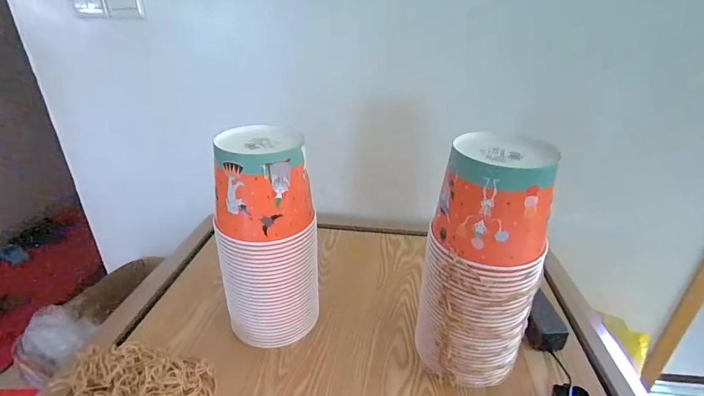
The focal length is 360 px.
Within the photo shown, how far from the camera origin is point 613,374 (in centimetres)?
60.5

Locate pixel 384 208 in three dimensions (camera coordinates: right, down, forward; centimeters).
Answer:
(8.2, 2.5, 91.2)

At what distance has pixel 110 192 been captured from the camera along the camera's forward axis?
117.3 centimetres

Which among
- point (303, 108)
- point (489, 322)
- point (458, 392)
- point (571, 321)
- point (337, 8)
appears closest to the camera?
point (489, 322)

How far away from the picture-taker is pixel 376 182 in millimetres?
921

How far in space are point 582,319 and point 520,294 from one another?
12.74 inches

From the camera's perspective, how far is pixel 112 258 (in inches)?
47.99

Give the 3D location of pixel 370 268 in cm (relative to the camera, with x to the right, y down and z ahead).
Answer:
(4.4, 16.7, 86.3)

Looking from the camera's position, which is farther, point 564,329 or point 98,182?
point 98,182

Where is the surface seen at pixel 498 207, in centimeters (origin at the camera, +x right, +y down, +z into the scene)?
(17.5, 1.1, 43.6)

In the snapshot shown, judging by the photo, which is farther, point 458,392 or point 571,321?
point 571,321

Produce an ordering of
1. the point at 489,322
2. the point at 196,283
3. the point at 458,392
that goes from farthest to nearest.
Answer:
the point at 196,283 → the point at 458,392 → the point at 489,322

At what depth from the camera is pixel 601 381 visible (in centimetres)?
58.6

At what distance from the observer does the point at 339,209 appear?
96.8cm

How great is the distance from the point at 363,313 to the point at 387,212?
26.9cm

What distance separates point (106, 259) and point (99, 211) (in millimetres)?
164

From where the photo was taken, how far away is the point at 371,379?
0.591 metres

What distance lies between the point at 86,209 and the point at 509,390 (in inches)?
49.60

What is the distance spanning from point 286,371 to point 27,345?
0.717 metres

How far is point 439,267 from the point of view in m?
0.518

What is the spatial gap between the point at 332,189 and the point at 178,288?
0.434 meters

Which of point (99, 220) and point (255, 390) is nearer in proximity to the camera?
point (255, 390)

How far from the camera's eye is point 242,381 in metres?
0.575
